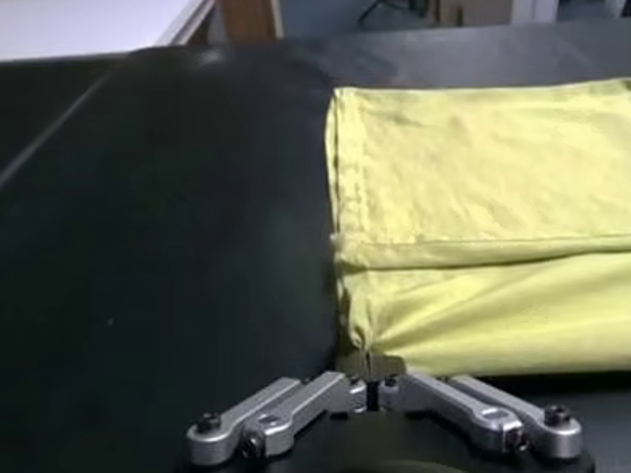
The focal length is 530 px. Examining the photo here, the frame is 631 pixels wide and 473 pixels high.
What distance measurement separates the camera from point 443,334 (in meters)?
0.262

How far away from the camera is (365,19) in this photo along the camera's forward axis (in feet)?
11.030

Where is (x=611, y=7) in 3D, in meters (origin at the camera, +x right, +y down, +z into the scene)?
(1.588, -1.230, 2.713)

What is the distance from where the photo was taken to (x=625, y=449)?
207 mm

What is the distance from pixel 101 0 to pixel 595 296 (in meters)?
0.928

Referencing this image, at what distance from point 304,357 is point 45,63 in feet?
1.870

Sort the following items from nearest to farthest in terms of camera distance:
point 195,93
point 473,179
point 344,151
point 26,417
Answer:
point 26,417
point 473,179
point 344,151
point 195,93

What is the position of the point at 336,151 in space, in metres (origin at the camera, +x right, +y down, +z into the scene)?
(0.017, -0.067, 0.412)

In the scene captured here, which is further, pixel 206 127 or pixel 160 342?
pixel 206 127

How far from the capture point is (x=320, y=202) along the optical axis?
0.366 metres

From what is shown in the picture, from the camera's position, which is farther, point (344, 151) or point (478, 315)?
point (344, 151)

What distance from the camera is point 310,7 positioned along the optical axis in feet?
12.077

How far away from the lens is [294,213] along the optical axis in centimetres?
35.8

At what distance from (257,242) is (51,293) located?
124 mm

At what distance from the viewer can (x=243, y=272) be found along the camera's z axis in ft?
1.036

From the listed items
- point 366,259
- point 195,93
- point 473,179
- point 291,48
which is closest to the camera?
point 366,259

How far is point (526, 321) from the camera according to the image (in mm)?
264

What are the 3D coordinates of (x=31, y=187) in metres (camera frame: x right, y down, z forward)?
(-0.219, -0.038, 0.418)

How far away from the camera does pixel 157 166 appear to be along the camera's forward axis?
0.426 metres

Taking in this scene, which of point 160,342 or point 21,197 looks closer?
point 160,342

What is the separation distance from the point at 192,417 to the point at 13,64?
59.3 centimetres

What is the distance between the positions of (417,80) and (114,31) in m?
0.476

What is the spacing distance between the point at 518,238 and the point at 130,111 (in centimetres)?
38.7
